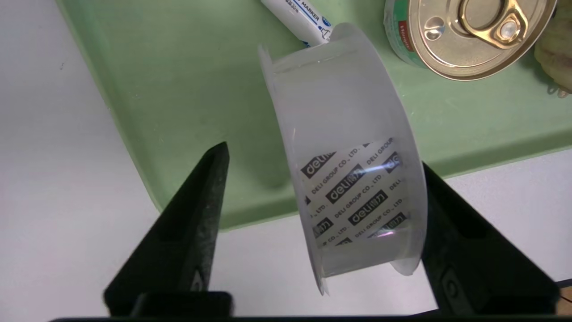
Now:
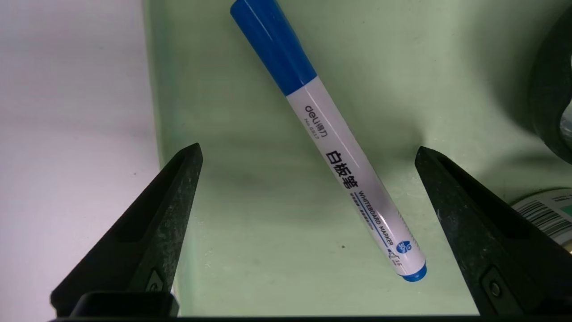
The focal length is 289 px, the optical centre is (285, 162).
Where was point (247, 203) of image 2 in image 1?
[169, 60]
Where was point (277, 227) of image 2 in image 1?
[204, 76]
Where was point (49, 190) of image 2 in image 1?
out of view
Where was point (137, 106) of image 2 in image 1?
out of view
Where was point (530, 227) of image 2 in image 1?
on the gripper
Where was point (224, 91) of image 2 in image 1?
out of view
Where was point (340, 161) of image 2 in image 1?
out of view
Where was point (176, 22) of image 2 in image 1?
out of view
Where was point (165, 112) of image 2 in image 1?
out of view
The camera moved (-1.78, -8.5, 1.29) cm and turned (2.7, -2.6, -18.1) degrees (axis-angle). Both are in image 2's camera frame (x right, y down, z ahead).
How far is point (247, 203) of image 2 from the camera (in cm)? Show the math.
Match in image 1: (169, 60)
Lens distortion: small
Corrected for the turn = (169, 60) rotated by (-2.7, 2.6, 18.1) degrees = (220, 48)
Disparity in y = 48 - 203 = -155 px
Pixels from centre = 48 - 162 = -114 px
Depth = (focal length * move down - pixels from centre * move ahead) / disparity = (289 * (-8.5) - (-114) * 1.29) / (-155) = (-2456.5 - (-147.06)) / (-155) = -2309.44 / (-155) = 14.9 cm
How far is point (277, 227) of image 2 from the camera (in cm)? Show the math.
Match in image 1: (204, 76)
Lens distortion: small
Corrected for the turn = (204, 76) rotated by (-2.7, 2.6, 18.1) degrees = (247, 73)
Disparity in y = 73 - 227 = -154 px
Pixels from centre = 73 - 162 = -89 px
Depth = (focal length * move down - pixels from centre * move ahead) / disparity = (289 * (-8.5) - (-89) * 1.29) / (-154) = (-2456.5 - (-114.81)) / (-154) = -2341.69 / (-154) = 15.2 cm
